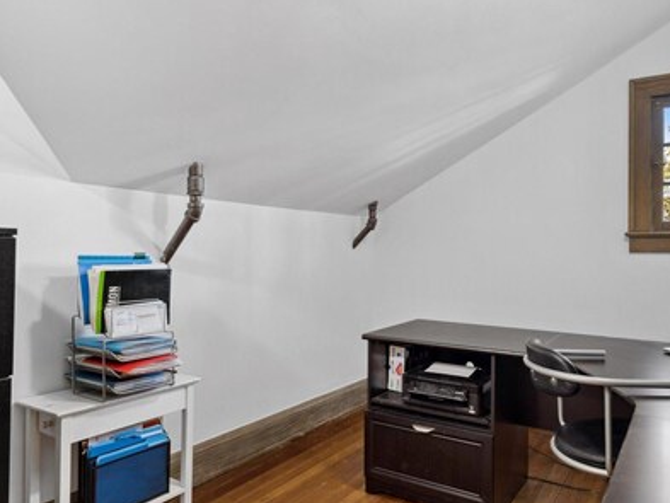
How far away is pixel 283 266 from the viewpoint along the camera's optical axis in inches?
132

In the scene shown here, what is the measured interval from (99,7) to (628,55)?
302cm

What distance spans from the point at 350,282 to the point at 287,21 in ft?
8.19

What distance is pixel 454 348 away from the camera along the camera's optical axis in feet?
7.70

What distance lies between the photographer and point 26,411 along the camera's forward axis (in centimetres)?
207

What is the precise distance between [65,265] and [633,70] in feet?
10.8

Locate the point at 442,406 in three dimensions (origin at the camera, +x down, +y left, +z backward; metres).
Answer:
(0.72, -0.50, -2.40)

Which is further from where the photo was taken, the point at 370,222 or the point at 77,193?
the point at 370,222

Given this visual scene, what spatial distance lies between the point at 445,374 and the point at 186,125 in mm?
1553

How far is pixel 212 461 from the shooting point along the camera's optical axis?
278 cm

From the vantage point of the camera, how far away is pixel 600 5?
2380 millimetres

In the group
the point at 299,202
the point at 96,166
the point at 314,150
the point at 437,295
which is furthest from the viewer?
the point at 437,295

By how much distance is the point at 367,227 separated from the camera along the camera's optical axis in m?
3.97

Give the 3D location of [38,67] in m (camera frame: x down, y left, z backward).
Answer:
(-0.56, 0.90, -1.68)

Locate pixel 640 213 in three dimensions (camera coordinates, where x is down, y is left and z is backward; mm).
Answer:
(-232, -1891, -3081)

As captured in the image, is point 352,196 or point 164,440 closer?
point 164,440

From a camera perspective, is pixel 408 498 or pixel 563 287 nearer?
pixel 408 498

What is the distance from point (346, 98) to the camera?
231cm

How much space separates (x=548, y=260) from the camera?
3435mm

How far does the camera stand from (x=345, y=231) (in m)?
3.93

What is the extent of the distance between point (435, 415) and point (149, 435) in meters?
1.25

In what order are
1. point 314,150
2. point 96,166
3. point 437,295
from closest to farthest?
point 96,166 → point 314,150 → point 437,295

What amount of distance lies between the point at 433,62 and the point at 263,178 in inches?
41.5
